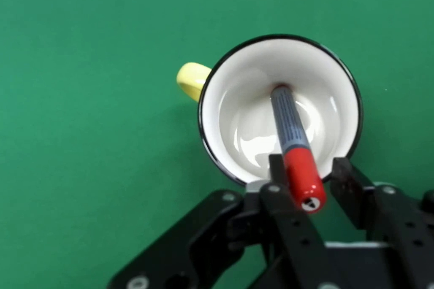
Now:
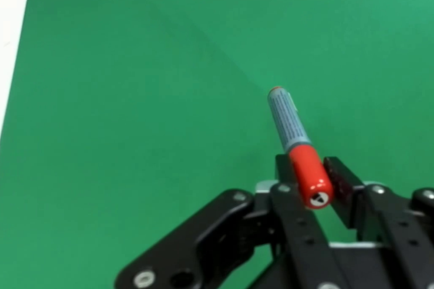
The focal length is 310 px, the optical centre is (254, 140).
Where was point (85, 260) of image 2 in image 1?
[9, 18]
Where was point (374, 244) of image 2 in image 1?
on the gripper
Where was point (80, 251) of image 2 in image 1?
[3, 10]
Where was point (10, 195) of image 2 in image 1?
out of view
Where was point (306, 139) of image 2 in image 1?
moved
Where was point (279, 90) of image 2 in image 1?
moved
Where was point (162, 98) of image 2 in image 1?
out of view
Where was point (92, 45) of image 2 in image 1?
out of view
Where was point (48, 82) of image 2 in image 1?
out of view
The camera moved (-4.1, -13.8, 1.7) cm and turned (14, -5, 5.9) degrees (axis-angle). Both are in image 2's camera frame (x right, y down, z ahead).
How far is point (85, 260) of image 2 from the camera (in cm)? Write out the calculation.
In image 1: (9, 18)
Lens distortion: small
With the camera's turn undone = (9, 18) rotated by (-14, 5, -5.9) degrees = (55, 125)
Parallax in y = 125 - 260 = -135 px
Pixels from centre = 125 - 140 = -15 px
Depth = (focal length * move down - pixels from centre * move ahead) / parallax = (310 * (-13.8) - (-15) * 1.7) / (-135) = (-4278 - (-25.5)) / (-135) = -4252.5 / (-135) = 31.5 cm
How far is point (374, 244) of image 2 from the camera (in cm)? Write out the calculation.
In image 1: it moves with the camera, so can't triangulate
Depth ~ 9.7 cm
